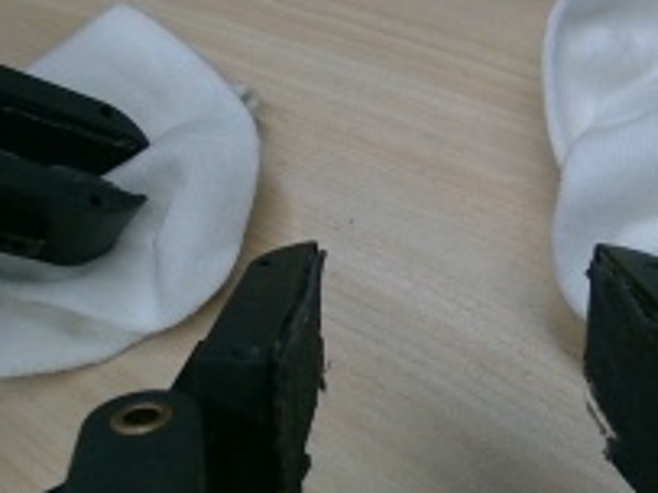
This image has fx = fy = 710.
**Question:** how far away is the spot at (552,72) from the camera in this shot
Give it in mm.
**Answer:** Approx. 152 millimetres

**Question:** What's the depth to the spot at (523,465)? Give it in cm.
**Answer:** Approx. 12.9 centimetres

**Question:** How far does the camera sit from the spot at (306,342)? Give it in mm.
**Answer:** Approx. 85 millimetres

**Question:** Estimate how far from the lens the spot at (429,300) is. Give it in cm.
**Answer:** Approx. 15.2 centimetres

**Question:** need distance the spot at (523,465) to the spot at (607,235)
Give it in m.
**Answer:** Approx. 0.047 metres

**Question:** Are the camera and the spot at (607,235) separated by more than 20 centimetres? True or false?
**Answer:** False

